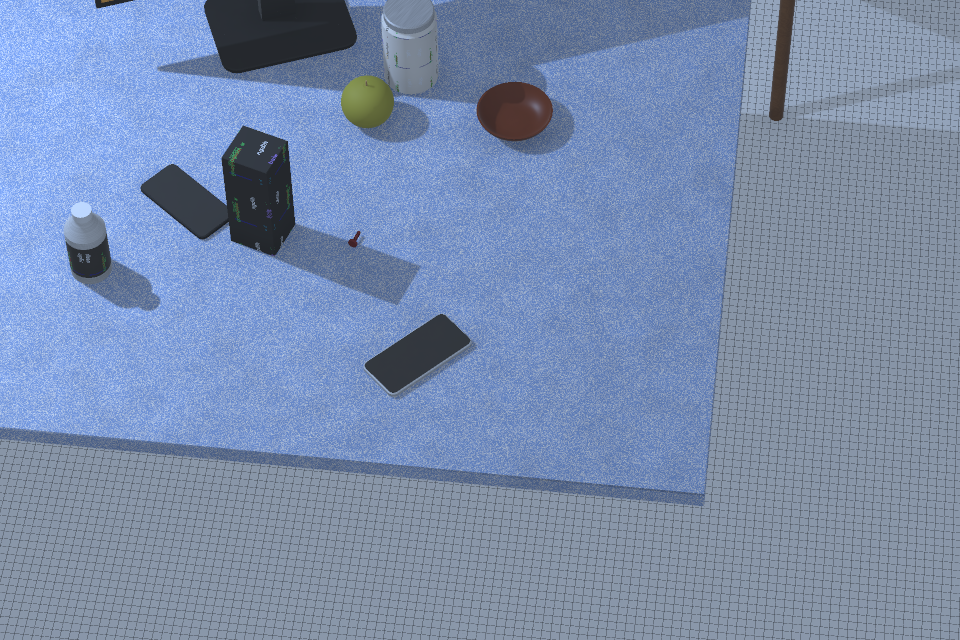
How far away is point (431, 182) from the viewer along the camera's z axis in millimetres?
4704

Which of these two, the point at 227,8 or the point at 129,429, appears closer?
the point at 129,429

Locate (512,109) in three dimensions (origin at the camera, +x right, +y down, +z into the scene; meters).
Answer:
(0.051, -0.328, 4.788)

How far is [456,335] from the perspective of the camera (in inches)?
177.72

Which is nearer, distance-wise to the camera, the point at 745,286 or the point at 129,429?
the point at 129,429

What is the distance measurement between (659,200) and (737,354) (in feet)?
3.199

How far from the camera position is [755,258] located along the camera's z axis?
5.737 metres

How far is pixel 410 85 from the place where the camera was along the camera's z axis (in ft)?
15.717

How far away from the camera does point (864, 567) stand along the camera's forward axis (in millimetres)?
5318

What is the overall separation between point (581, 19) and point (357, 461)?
0.922 metres

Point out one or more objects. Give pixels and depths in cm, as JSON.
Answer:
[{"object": "bowl", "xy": [514, 111], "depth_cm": 478.5}, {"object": "jar", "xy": [410, 45], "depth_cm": 471.8}]

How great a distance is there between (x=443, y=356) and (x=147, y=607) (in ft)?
3.426

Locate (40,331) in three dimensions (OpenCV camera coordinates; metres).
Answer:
(-0.649, 0.017, 4.536)

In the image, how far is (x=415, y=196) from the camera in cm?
468.7

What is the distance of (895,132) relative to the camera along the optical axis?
19.433 feet

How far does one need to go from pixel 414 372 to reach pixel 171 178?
0.530 m

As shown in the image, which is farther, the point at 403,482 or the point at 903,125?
the point at 903,125

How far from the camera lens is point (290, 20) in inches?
192.89
